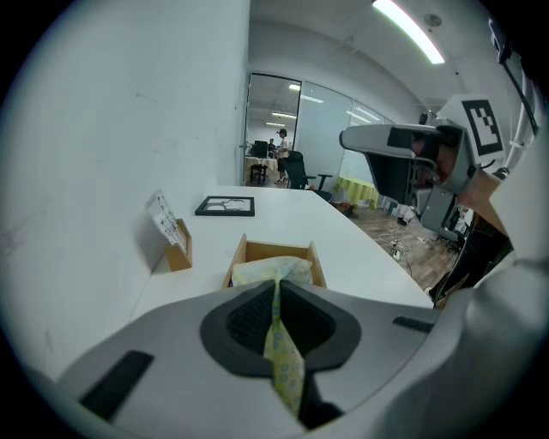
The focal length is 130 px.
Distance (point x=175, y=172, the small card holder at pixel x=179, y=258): 22.2 cm
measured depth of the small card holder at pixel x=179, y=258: 20.0 cm
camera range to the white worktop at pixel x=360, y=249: 32.7 cm
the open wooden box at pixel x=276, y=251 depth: 21.5 cm
